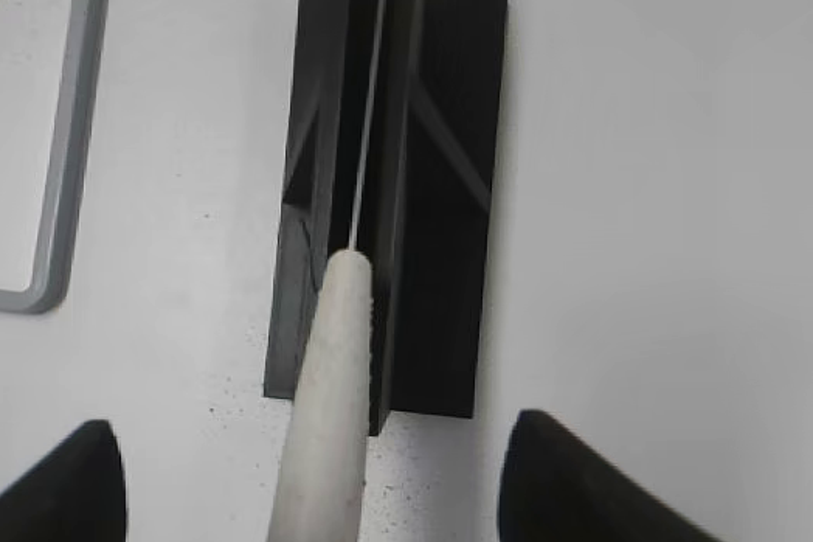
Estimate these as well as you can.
Query: How far must you still advance to be level with the knife at pixel <317, 488>?
Result: 0.6 inches
Query: Quick one: in the hand's frame, is the knife at pixel <317, 488> up or down from the tool line, and how far?
Result: Down: 0.6 inches
